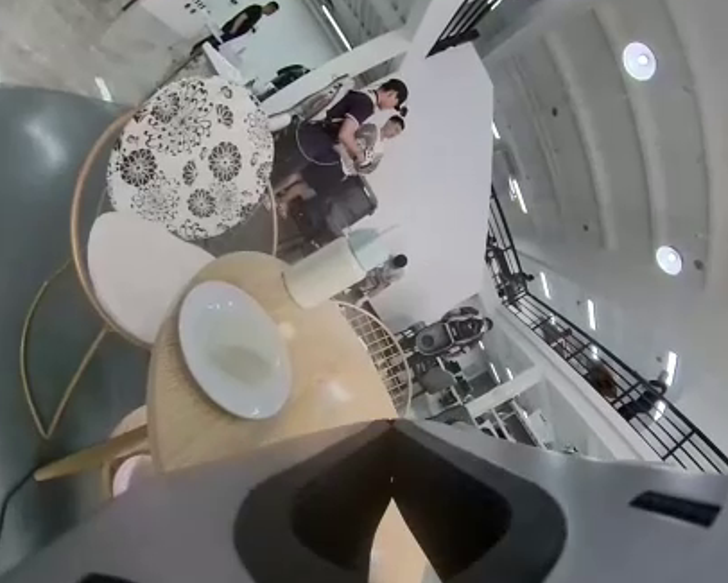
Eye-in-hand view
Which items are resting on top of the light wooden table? A white dish and a pale cylindrical object
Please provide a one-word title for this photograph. Showroom
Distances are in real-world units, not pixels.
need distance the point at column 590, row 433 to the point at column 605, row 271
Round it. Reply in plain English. The distance is about 372 centimeters.
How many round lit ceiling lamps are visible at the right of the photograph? Two
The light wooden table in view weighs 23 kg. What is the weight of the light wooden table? 23 kg
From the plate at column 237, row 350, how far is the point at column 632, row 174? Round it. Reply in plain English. They're about 577 centimeters apart.
